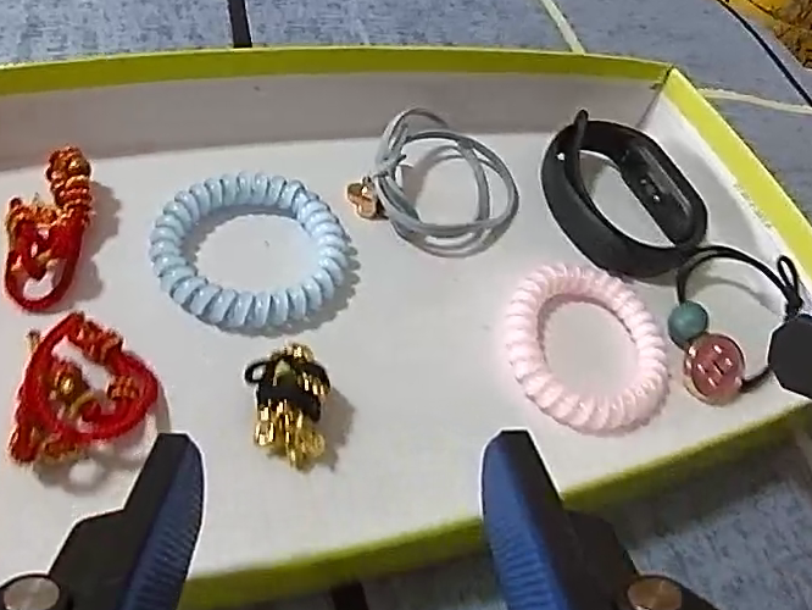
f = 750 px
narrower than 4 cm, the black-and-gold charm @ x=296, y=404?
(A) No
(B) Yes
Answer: B
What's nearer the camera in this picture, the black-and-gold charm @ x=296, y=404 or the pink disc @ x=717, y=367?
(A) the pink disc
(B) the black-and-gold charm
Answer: B
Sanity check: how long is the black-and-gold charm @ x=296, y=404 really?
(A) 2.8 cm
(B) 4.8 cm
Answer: A
